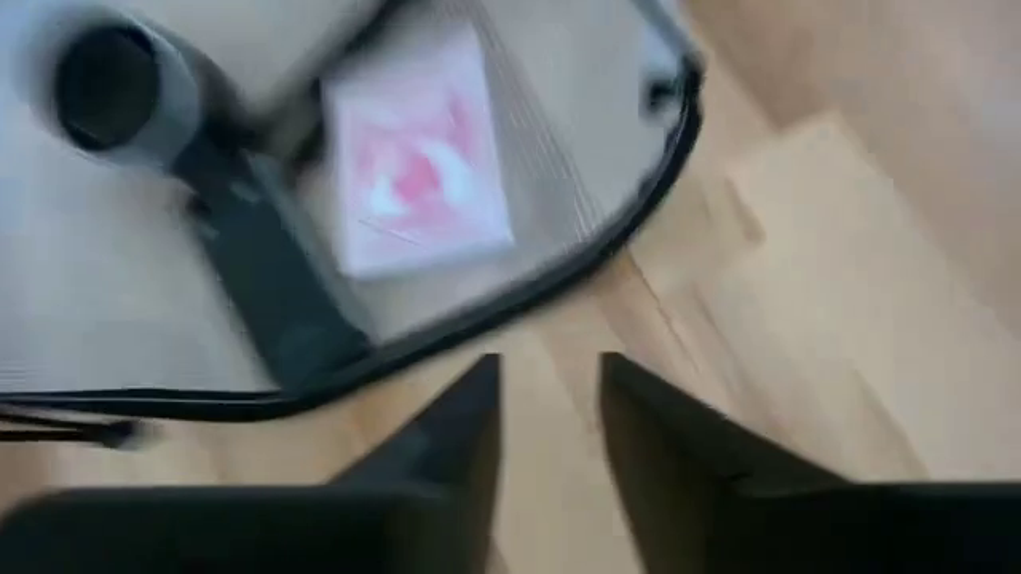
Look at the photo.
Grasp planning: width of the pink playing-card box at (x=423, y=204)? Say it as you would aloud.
Seventy-two millimetres.
